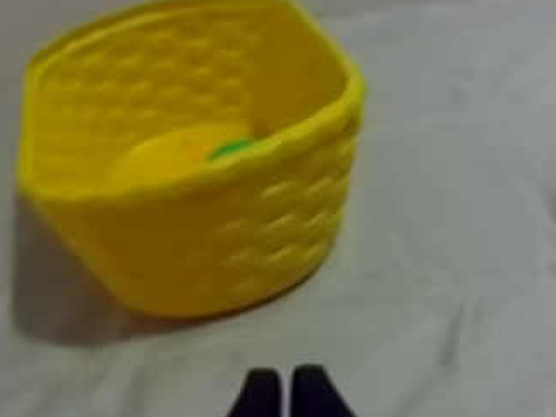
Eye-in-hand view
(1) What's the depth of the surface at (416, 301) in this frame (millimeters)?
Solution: 376
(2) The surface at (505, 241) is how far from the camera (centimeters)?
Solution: 40.1
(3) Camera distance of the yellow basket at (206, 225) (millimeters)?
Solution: 330
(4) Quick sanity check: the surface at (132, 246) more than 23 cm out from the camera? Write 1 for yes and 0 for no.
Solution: 1
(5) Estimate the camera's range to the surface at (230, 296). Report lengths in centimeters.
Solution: 37.4
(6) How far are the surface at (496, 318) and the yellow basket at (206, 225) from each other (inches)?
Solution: 6.6
